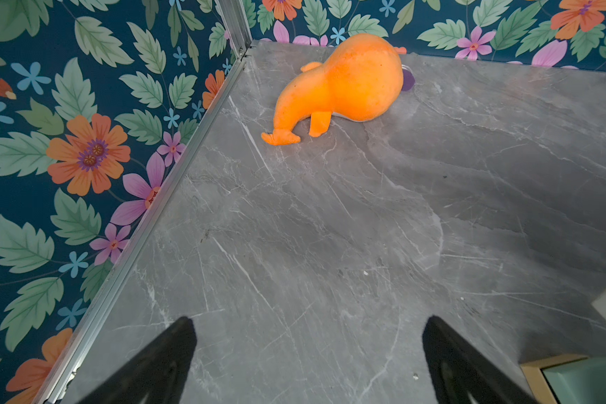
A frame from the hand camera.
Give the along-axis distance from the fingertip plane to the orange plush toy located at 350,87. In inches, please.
11.4 inches along the approach axis.
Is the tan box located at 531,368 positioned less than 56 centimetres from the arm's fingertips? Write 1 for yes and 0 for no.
1
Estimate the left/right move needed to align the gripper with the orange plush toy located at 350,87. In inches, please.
It's 2.1 inches to the right.
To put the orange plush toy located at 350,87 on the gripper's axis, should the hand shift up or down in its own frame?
Move the gripper up.
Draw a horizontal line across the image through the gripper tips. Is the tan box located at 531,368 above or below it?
The tan box located at 531,368 appears below the gripper tips in the image.
